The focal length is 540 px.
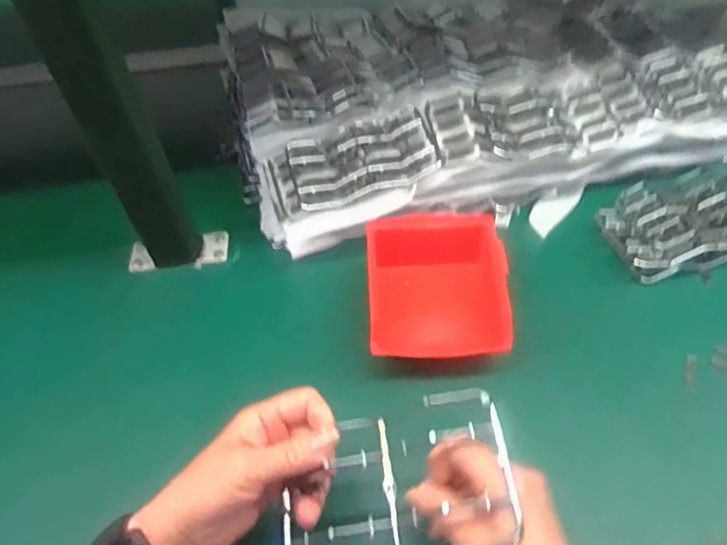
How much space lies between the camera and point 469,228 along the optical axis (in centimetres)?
52.8

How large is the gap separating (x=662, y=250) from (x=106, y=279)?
23.47 inches

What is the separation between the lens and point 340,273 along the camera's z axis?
2.191ft

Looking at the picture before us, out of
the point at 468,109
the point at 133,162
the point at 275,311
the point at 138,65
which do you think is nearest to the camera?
the point at 133,162

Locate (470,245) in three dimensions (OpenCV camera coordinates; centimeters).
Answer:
(10.6, -2.7, 53.0)

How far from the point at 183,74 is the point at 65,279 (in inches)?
25.58

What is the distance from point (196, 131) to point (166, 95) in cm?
8.6

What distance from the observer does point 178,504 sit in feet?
1.151

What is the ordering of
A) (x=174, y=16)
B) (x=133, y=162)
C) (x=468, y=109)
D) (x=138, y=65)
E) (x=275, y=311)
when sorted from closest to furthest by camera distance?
(x=133, y=162), (x=468, y=109), (x=275, y=311), (x=138, y=65), (x=174, y=16)

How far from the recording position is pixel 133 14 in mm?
1486

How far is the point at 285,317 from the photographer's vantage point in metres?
0.667

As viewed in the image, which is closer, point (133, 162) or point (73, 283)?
point (133, 162)

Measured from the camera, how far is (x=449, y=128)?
592mm

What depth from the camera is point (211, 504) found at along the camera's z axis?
13.41 inches

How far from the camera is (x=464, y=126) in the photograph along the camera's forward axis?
0.585m

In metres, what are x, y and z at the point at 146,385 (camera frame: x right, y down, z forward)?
(-0.243, 0.128, 0.625)

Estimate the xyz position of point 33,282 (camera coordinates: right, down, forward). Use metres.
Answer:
(-0.361, 0.011, 0.619)

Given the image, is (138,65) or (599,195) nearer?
(599,195)

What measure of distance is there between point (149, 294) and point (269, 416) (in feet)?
1.035

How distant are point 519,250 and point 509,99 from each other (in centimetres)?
17.5

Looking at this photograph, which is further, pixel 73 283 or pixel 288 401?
pixel 73 283

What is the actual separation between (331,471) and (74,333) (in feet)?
1.280

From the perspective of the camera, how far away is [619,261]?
21.82 inches
